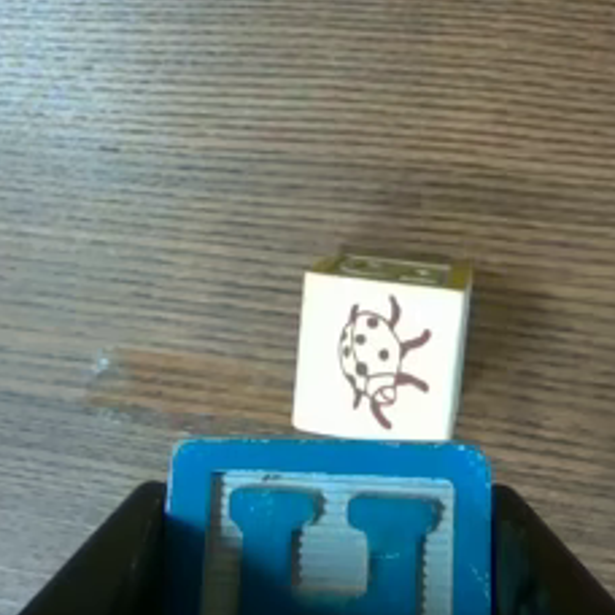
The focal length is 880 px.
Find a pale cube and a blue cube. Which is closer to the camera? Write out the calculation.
Pale cube: pixel (389, 349), depth ≈ 15.8 cm
Blue cube: pixel (335, 546), depth ≈ 8.2 cm
Comparison: 8.2 < 15.8
Answer: blue cube
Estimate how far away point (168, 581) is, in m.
0.082
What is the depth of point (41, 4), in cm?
19.8
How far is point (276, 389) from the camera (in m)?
0.195
